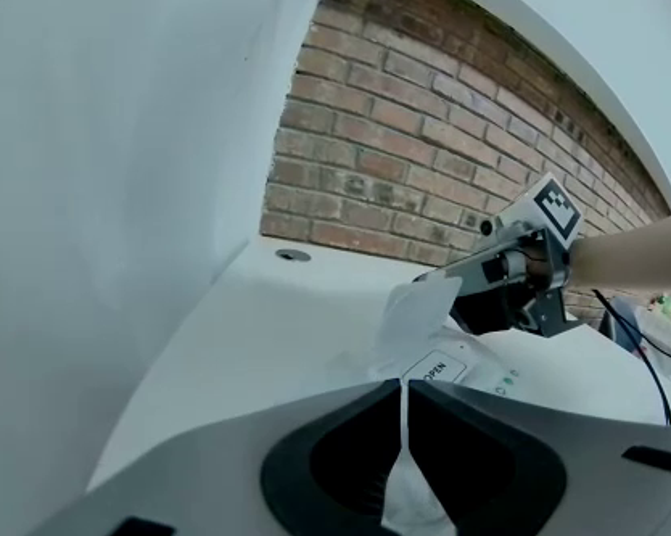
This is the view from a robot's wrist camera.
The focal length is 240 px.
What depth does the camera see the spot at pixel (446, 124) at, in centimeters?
Approximately 49.8 centimeters.
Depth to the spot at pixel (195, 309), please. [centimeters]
Maybe 26.8 centimeters.
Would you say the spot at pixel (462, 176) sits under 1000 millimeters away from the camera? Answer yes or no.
Yes.
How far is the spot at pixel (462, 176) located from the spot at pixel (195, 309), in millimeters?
approx 621 millimeters
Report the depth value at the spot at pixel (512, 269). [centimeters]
Approximately 17.6 centimeters.
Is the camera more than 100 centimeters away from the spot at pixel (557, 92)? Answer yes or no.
No.
